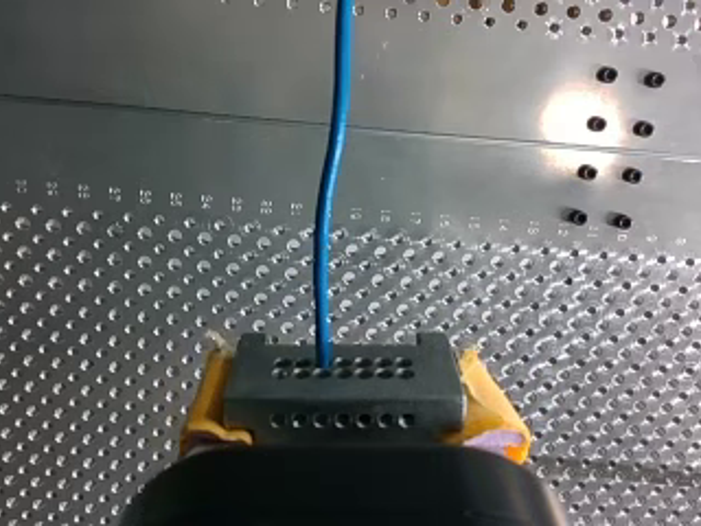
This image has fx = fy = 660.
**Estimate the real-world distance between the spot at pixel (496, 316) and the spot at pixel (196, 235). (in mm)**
215 mm

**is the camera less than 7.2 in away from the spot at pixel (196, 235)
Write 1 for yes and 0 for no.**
0

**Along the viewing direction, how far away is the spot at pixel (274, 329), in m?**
0.464 m

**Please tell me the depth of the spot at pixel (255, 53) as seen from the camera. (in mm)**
411 mm

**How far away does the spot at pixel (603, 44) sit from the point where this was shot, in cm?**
41.7 cm

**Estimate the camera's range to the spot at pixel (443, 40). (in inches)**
16.2 in

